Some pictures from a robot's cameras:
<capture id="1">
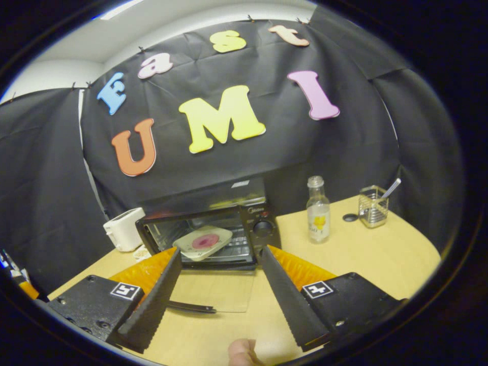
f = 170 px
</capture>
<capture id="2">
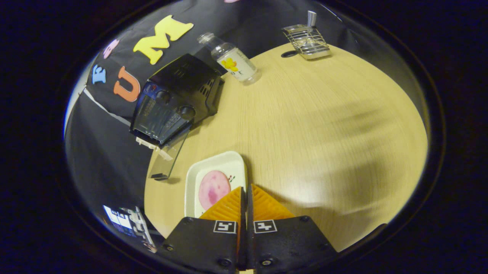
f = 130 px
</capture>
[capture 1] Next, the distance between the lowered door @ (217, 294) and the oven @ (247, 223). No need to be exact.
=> approximately 204 mm
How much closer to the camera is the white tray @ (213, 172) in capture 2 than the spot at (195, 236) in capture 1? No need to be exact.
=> 306 mm
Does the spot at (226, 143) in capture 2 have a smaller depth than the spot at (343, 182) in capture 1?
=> yes
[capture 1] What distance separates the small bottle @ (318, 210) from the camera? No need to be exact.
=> approximately 378 mm
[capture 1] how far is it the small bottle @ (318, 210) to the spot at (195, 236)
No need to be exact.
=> approximately 386 mm
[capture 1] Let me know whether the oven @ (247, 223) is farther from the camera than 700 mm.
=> no
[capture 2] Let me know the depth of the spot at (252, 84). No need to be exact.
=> approximately 267 mm
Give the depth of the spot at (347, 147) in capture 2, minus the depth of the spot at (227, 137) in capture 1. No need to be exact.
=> -586 mm
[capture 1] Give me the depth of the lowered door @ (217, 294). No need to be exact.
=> approximately 283 mm
